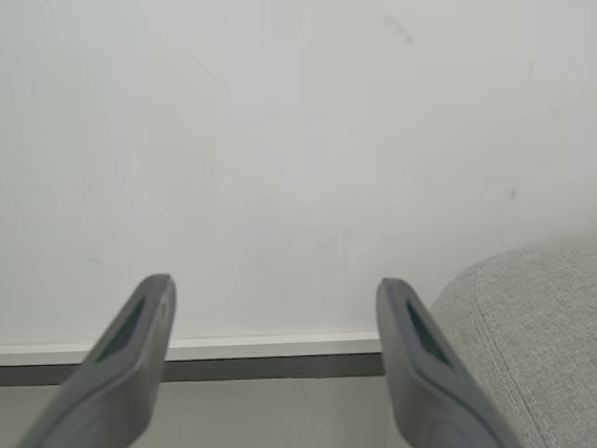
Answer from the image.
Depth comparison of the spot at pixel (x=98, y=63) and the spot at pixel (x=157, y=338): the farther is the spot at pixel (x=98, y=63).
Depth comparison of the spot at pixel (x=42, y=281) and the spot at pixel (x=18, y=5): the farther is the spot at pixel (x=42, y=281).
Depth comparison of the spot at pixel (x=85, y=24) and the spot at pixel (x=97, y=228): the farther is the spot at pixel (x=97, y=228).
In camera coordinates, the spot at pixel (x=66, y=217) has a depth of 58.0 cm.
